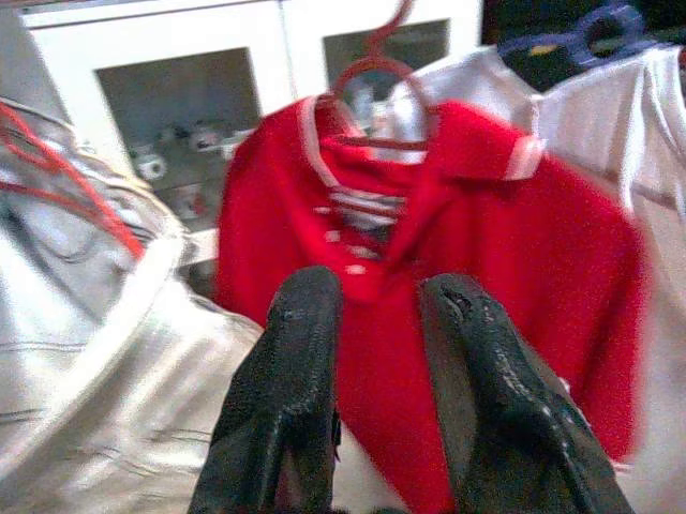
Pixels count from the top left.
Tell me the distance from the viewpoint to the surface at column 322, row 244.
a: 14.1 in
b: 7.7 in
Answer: a
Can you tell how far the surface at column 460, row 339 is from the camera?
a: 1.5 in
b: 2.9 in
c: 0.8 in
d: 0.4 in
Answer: b
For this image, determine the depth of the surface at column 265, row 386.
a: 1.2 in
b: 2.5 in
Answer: b
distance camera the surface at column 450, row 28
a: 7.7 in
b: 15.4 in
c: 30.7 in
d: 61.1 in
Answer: c
